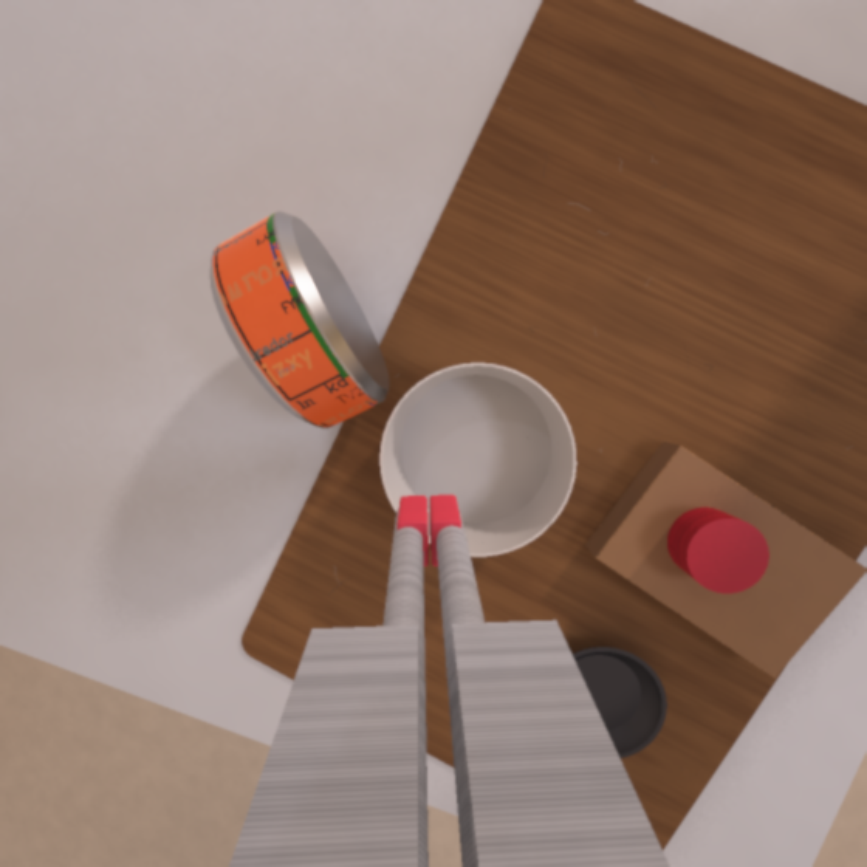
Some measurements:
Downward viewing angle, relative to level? 83°
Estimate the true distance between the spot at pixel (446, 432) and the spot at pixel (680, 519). 11.9 cm
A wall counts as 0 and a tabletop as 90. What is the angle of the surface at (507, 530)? 3°
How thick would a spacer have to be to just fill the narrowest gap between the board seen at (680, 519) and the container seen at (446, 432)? 3.6 cm
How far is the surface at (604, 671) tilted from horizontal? 0°
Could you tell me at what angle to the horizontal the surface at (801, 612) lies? 0°
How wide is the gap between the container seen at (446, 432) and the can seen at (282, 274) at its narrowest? 0.6 cm
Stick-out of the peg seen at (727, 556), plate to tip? 1.8 cm
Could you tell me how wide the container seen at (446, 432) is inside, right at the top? 8.2 cm
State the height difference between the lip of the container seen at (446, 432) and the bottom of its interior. 3.9 cm
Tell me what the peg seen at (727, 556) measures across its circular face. 3.3 cm
